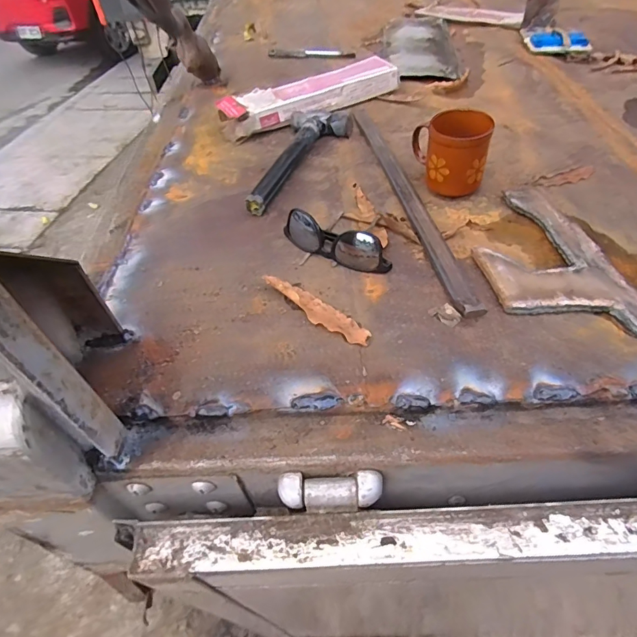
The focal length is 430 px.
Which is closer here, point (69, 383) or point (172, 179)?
point (69, 383)

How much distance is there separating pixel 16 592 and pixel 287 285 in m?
1.686

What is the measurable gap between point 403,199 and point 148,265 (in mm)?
335

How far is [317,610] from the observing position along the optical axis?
4.341 feet

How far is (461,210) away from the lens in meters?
0.556

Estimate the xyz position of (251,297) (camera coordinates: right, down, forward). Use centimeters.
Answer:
(-7.5, -2.3, 47.4)

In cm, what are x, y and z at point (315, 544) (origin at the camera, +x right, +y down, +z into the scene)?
(-0.3, 18.9, 35.9)

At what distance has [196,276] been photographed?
1.651ft

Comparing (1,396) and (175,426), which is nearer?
(1,396)

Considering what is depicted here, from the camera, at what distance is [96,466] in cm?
36.9

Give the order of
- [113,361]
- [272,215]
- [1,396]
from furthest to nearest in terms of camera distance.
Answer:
[272,215] → [113,361] → [1,396]

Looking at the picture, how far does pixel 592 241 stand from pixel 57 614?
173.2cm

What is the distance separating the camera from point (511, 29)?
1023mm

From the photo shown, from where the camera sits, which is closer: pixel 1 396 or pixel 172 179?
pixel 1 396

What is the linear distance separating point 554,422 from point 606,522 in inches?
3.54

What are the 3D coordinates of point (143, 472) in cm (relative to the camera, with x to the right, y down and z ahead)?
(-14.9, 13.1, 36.5)

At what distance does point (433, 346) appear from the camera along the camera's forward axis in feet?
1.317

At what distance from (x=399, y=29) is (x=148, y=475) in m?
1.190

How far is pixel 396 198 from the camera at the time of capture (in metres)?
0.573

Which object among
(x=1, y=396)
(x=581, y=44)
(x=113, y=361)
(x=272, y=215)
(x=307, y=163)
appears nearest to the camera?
(x=1, y=396)

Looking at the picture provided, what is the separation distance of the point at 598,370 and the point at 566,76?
2.308 ft

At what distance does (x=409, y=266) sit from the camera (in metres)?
0.483

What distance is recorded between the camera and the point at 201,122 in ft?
2.669
